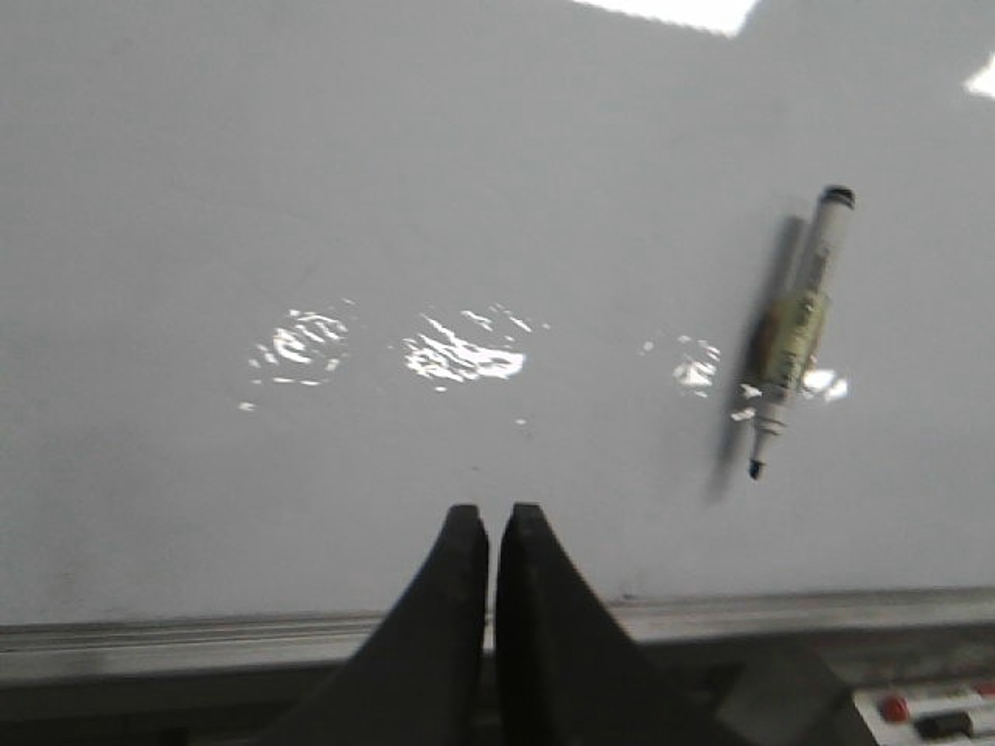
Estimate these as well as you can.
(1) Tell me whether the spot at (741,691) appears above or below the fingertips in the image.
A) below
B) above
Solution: A
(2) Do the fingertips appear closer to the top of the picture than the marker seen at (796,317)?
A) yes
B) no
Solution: B
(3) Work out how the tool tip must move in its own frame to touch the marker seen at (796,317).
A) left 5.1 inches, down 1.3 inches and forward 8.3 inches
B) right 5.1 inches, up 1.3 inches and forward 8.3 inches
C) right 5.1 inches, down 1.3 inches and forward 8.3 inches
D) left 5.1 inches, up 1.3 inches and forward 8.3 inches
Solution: C
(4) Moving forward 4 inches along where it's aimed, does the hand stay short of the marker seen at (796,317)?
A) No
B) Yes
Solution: B
